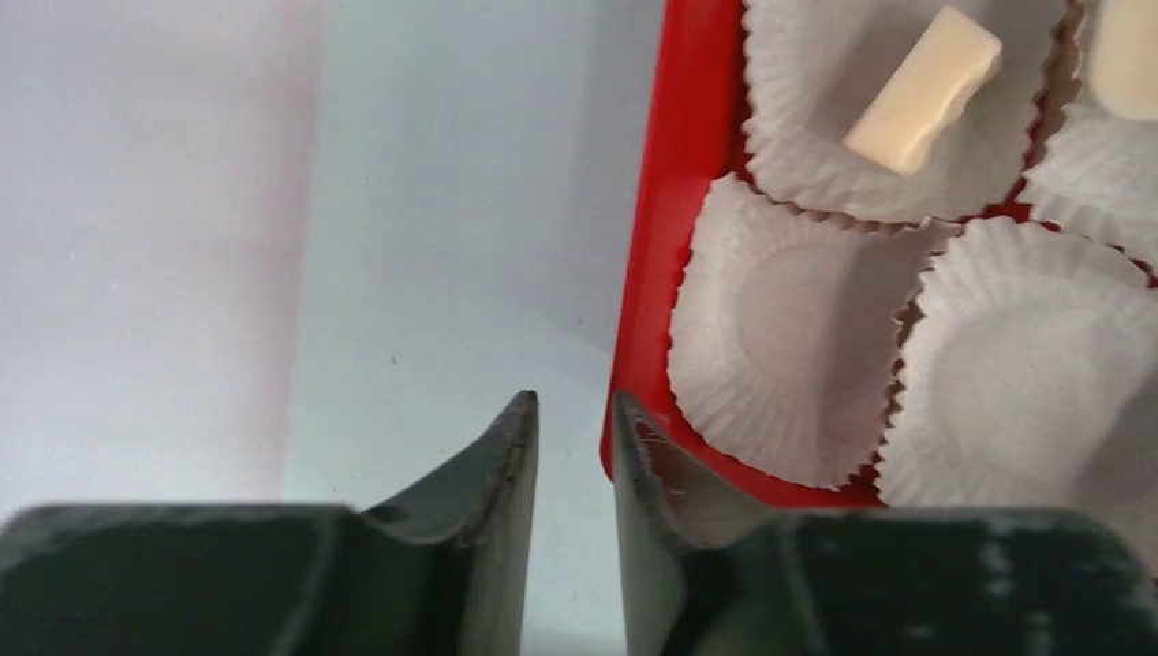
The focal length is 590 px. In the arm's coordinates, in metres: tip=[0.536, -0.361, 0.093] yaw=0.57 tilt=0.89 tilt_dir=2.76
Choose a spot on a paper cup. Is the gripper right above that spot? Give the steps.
Paper cup: pixel (798, 286)
Where the gripper would land: (644, 368)
Gap right in the image ≈ 0.036 m
Gap up in the image ≈ 0.025 m
Image right, in the arm's axes = (cos(yaw), sin(yaw)) = (cos(0.57), sin(0.57)) = (0.842, 0.540)
Image up, in the arm's axes = (-sin(yaw), cos(yaw)) = (-0.540, 0.842)
Move = gap right × image right + gap up × image up = 0.036 × (0.842, 0.540) + 0.025 × (-0.540, 0.842) = (0.017, 0.040) m
Goal = tip + move = (0.536, -0.361) + (0.017, 0.040) = (0.553, -0.321) m
Length of the move = √(0.017² + 0.040²) = 0.043 m
Lined up (within 0.02 m)? 0.043 ≥ 0.02, so no
